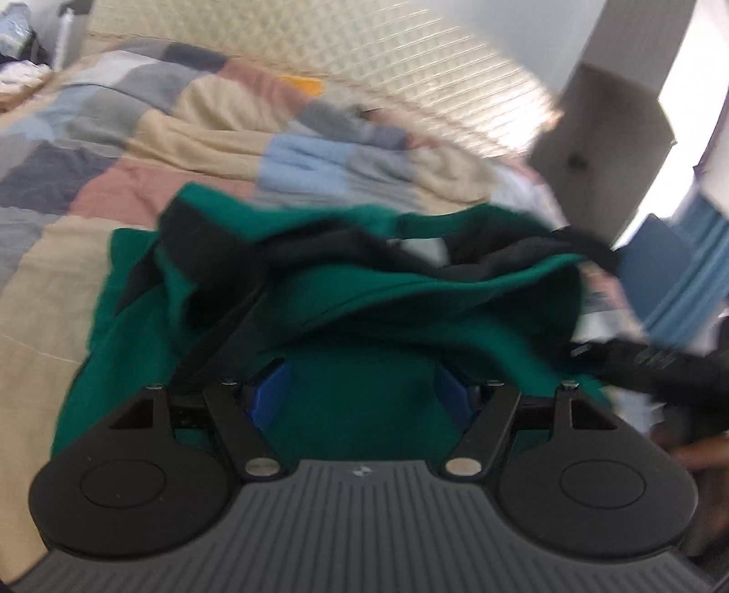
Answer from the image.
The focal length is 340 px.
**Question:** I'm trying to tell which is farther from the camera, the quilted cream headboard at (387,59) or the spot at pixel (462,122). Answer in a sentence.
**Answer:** It's the spot at pixel (462,122).

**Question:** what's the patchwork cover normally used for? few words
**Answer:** covering a bed for warmth

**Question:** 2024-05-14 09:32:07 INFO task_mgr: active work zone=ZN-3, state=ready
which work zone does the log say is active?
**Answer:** The active work zone is ZN-3.

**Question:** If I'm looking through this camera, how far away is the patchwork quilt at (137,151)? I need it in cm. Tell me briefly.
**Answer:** Looks like 44.8 centimetres.

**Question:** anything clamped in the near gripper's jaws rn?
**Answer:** No, the jaws look open, with fabric in view beyond them.

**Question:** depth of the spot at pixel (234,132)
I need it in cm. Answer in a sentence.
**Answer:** The depth is 58.8 centimetres.

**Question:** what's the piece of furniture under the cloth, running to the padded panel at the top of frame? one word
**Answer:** Bed

